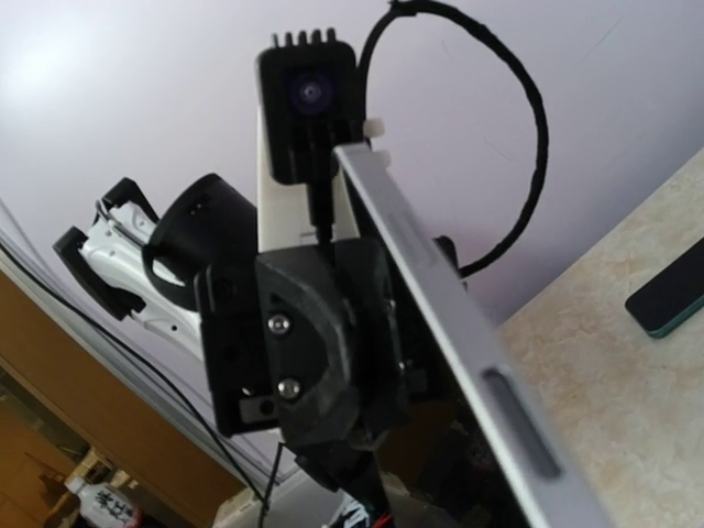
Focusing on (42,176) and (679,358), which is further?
(42,176)

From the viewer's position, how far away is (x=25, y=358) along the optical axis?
1440mm

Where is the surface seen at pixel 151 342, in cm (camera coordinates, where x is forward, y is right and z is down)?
(76.8, -27.7, 11.1)

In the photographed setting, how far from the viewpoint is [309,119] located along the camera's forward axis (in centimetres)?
19.3

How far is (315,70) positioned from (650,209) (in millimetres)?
566

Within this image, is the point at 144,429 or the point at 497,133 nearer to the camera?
the point at 497,133

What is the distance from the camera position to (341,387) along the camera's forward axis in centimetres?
12.9

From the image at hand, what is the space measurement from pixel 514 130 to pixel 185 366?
54.8 cm

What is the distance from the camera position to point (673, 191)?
600 millimetres

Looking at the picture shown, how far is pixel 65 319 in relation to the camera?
736 millimetres

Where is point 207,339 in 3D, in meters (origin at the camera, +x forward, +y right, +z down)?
(0.198, -0.050, 0.027)

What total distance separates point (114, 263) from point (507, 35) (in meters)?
0.506

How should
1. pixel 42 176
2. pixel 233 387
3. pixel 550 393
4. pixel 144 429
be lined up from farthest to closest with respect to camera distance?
pixel 144 429, pixel 42 176, pixel 550 393, pixel 233 387

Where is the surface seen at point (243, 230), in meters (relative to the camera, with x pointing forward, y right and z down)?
(0.275, -0.051, -0.017)

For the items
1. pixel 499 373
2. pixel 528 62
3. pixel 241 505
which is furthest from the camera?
pixel 241 505

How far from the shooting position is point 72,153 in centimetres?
68.0

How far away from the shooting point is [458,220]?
0.704m

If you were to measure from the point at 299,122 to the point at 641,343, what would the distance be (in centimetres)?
41.6

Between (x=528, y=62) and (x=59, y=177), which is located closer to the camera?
(x=528, y=62)

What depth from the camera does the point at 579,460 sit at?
1.410 ft

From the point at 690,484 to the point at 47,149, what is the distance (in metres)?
0.776

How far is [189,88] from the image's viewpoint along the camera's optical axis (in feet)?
2.132

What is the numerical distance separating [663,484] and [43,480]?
643.3 cm
